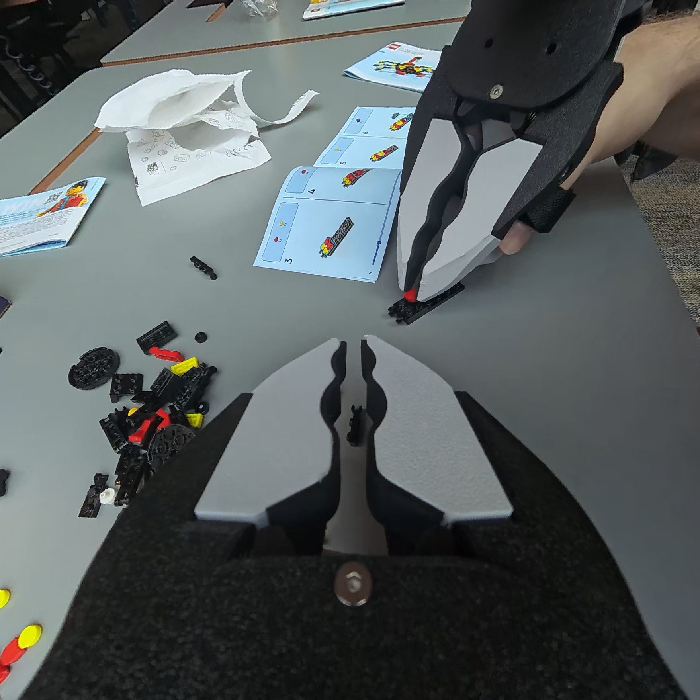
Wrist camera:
the plate near (x=425, y=305) behind point (x=414, y=480) (depth) ... 141 millimeters
Euclidean distance point (x=295, y=291) to the plate near (x=425, y=305) ... 96 millimeters
distance camera to point (x=8, y=343) ... 253 millimeters
